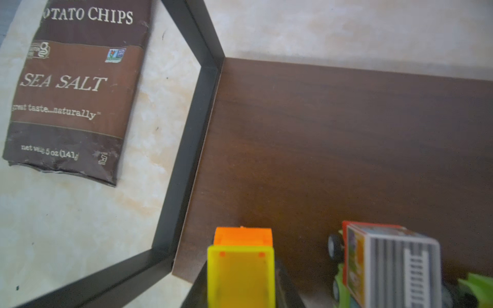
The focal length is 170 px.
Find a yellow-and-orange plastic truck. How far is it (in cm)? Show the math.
Position in the image: (242, 255)
Edges: (207, 267), (274, 267)
Size in the image = 274 - 207 = 67 px
True size ≈ 2.8 cm
Depth = focal length * true size / size in the image = 170 * 2.8 / 67 = 7.1 cm
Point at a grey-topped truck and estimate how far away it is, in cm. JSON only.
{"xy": [394, 263], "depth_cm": 7.1}
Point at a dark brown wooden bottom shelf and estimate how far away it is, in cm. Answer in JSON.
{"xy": [320, 133], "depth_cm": 12.1}
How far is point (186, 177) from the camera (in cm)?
12.5
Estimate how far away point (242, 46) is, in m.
0.181
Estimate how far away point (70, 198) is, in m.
0.199
